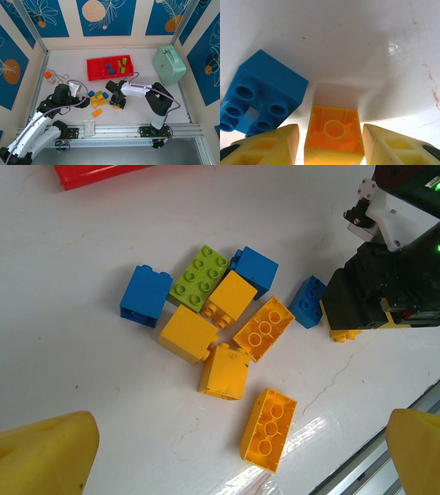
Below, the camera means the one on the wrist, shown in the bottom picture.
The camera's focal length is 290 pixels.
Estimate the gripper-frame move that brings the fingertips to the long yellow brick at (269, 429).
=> The move that takes the tool tip to the long yellow brick at (269, 429), in its own frame, is 2.6 cm right, 12.4 cm down and 11.6 cm forward.
